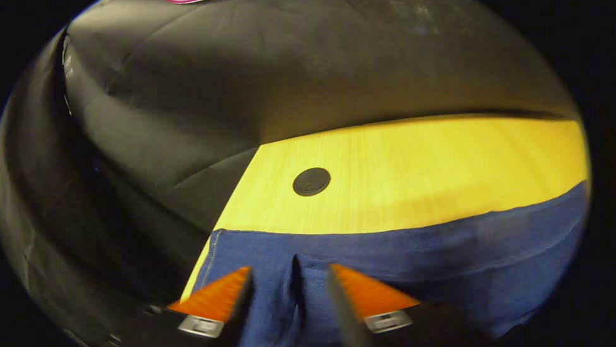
<question>distance from camera to the wooden table at (388, 170) (millimeters)?</question>
<answer>around 216 mm</answer>
<question>Give me the range from the camera to the jeans at (420, 252). [millimeters]</question>
<answer>around 130 mm</answer>
<question>From the camera, how far is point (307, 182) (millimeters)?</question>
<answer>around 245 mm</answer>
<question>What is the depth value of point (239, 70) (millimeters)?</question>
<answer>around 236 mm</answer>
<question>nearer the camera? point (394, 174) or point (134, 146)</question>
<answer>point (394, 174)</answer>
<question>Point (291, 216): less than 100 mm from camera? (yes/no)</question>
<answer>no</answer>
